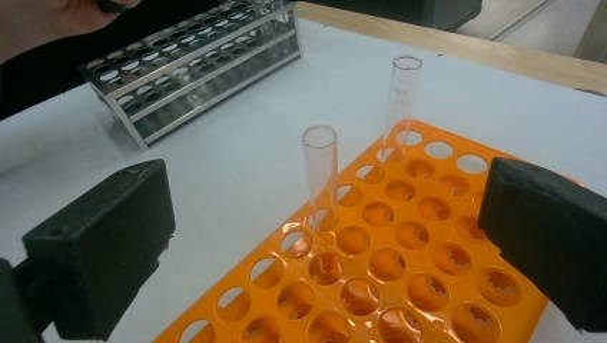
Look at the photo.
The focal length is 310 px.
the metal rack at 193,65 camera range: 355 millimeters
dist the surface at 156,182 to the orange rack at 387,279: 121 millimeters
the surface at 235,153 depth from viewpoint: 315 millimeters
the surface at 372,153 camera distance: 215 millimeters
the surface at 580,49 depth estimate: 1239 millimeters
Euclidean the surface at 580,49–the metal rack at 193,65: 1564 millimeters
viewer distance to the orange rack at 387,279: 155 millimeters
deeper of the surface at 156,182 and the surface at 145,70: The surface at 145,70
